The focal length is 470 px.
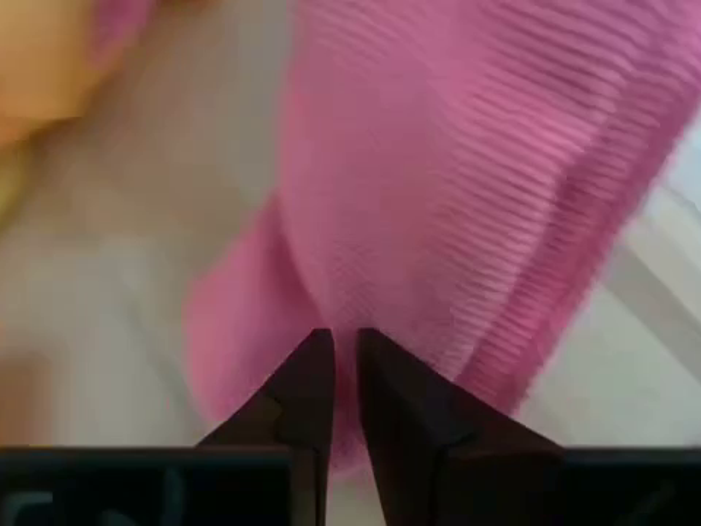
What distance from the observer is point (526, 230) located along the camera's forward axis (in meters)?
0.098

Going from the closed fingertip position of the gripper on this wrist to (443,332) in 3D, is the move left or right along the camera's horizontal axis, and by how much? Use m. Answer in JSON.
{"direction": "right", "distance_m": 0.020}

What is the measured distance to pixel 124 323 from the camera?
137 mm

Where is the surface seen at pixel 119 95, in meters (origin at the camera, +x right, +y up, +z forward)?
(-0.084, 0.061, 0.163)

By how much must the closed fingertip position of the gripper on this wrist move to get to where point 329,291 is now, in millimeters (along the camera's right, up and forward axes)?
(-5, 13, 0)

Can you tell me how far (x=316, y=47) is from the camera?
0.326 ft

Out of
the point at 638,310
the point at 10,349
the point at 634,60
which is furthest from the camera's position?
the point at 638,310

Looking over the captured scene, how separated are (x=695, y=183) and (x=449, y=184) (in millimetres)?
125

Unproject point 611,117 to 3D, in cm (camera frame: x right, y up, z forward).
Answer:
(4.9, 2.7, 9.4)

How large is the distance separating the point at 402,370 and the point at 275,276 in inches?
2.43

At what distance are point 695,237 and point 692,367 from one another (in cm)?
4.4

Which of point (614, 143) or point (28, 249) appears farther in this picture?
point (28, 249)

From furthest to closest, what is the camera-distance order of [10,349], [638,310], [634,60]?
[638,310] > [10,349] > [634,60]

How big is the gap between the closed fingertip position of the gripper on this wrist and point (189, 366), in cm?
5.5

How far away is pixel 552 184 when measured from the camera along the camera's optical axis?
0.313ft

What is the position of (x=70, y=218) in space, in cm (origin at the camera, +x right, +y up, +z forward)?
(-9.2, 1.5, 14.6)

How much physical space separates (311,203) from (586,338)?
98 millimetres

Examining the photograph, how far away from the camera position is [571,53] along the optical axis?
3.53 inches

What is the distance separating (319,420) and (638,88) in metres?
0.084

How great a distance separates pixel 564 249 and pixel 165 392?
0.110 m

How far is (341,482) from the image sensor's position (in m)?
0.129

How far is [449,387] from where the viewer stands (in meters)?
0.076

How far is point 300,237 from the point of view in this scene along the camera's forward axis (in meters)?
0.111

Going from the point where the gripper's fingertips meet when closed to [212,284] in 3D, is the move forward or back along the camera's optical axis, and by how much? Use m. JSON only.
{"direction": "forward", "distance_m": 0.032}

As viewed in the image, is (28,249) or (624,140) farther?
(28,249)

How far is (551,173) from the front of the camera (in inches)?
3.71
